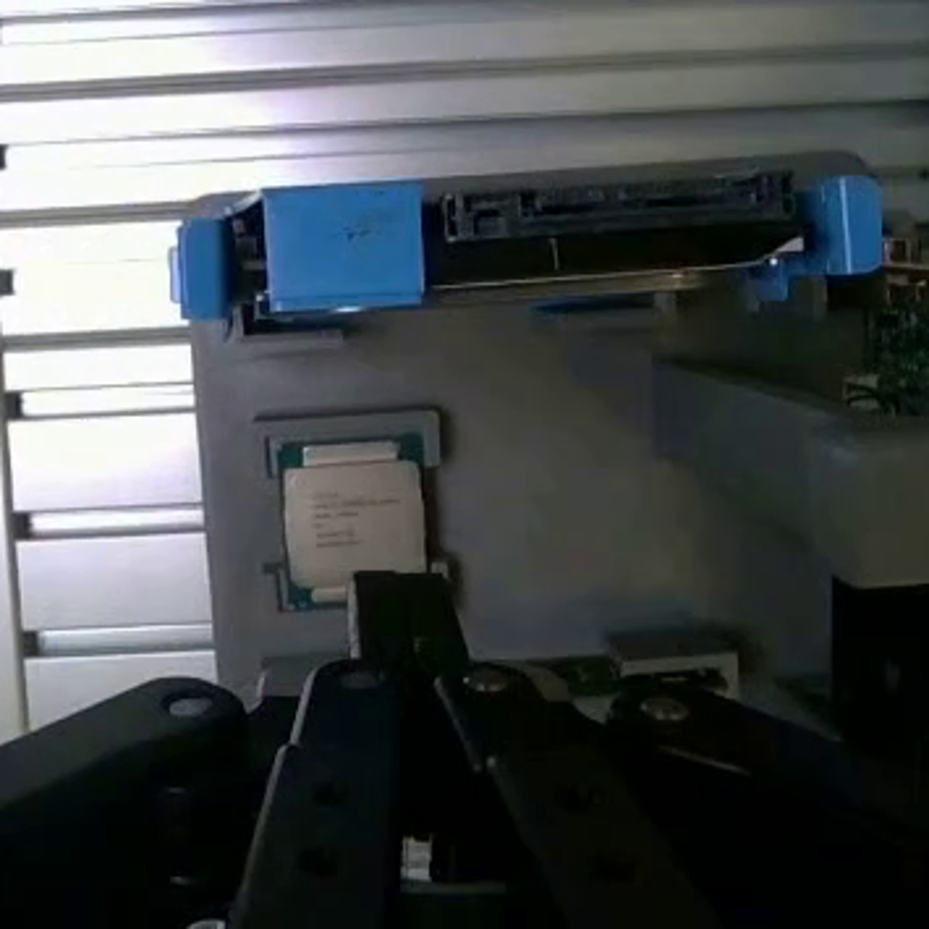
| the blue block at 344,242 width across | 2.5 cm |
